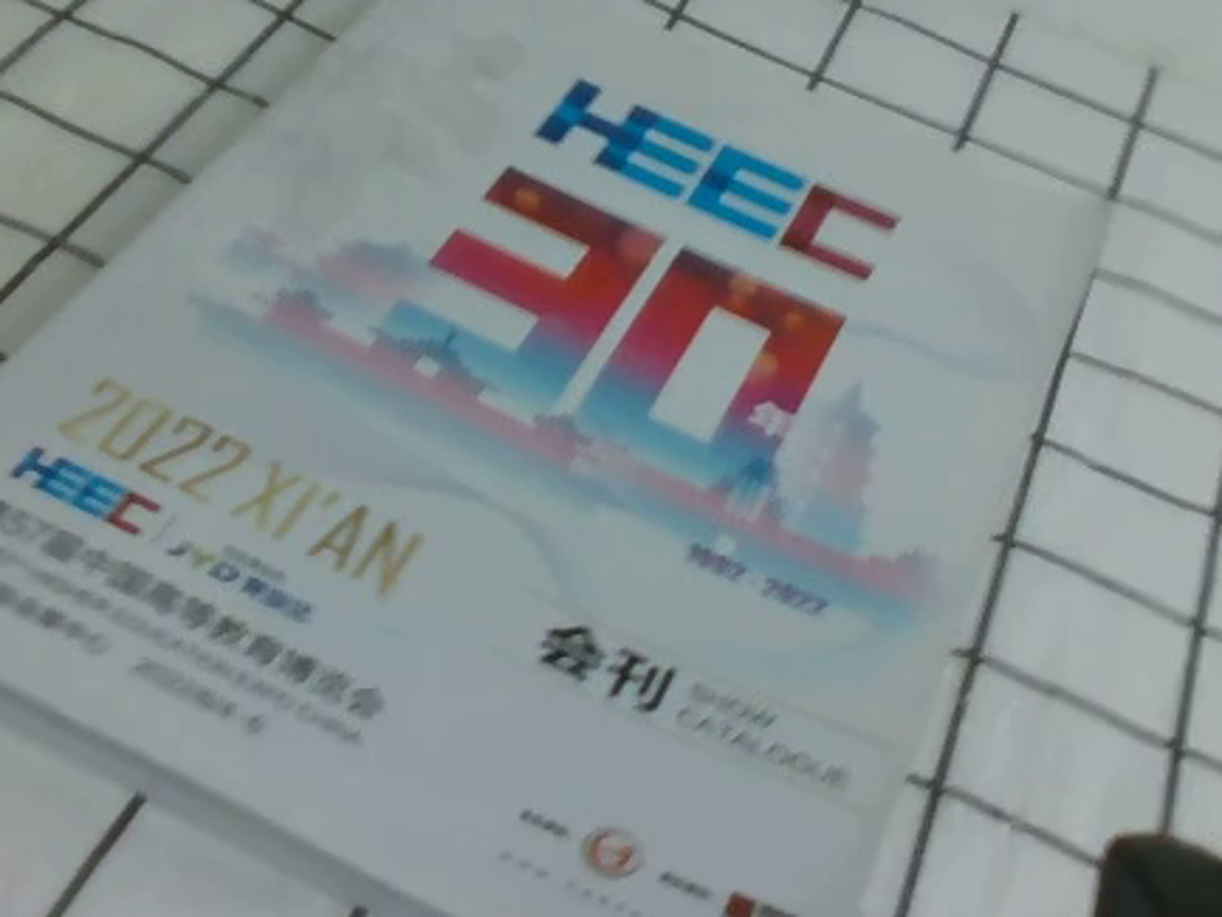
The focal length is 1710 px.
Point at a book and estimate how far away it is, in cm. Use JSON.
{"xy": [489, 514], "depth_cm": 38.8}
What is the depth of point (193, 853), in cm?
33.7
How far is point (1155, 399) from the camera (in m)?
0.477
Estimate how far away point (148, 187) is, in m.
0.459
